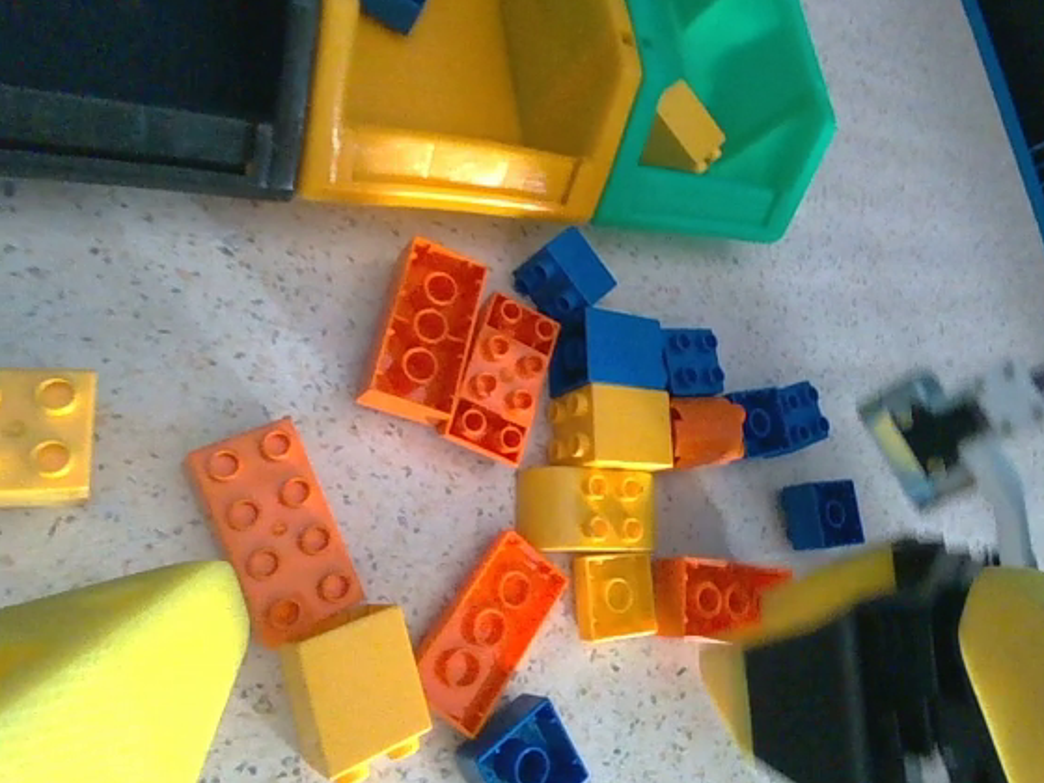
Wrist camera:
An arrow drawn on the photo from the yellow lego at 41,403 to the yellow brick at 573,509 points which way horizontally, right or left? Right
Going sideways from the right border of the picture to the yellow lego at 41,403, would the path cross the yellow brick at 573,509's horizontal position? Yes
